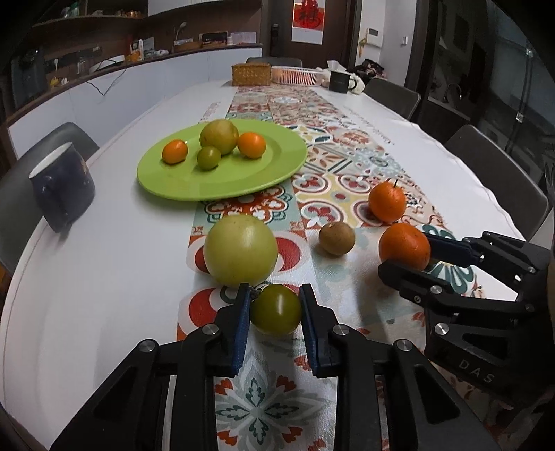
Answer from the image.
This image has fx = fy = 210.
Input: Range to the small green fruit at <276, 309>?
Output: I'd estimate 10.3cm.
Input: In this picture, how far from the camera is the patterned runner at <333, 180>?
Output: Maybe 23.9cm.
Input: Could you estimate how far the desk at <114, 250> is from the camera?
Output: I'd estimate 15.9cm.
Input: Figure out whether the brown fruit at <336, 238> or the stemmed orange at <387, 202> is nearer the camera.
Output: Looks like the brown fruit.
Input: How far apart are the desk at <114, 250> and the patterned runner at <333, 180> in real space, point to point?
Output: Just about 24.6cm.
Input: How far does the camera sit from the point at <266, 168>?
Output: That's 23.6cm.
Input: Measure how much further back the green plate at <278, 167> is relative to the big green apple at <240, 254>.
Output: 10.8cm.
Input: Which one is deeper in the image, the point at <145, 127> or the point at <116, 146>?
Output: That would be the point at <145, 127>.
